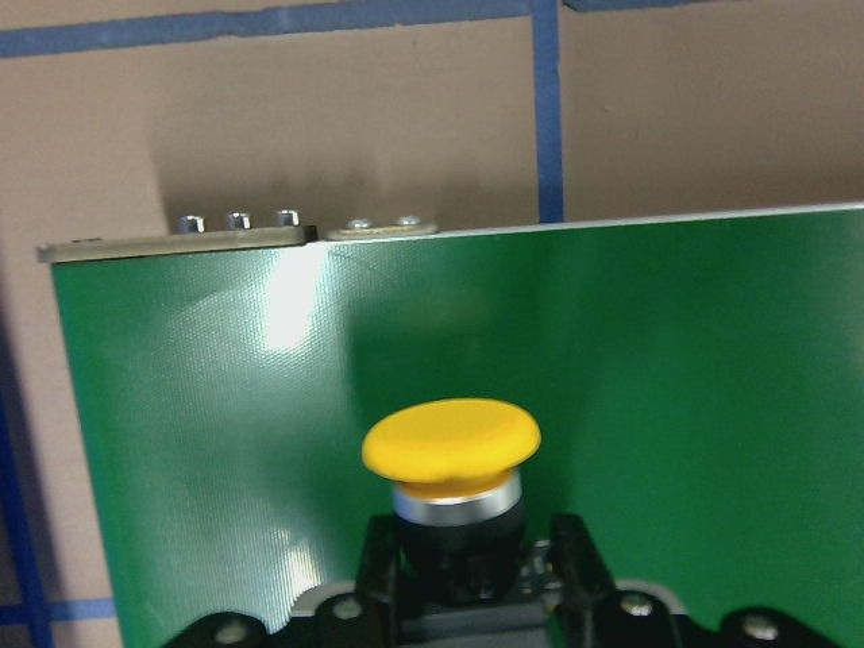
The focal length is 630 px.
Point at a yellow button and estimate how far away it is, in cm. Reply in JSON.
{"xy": [451, 442], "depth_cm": 13.9}
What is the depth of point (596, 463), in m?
0.198
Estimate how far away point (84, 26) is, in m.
0.236
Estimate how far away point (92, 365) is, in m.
0.189
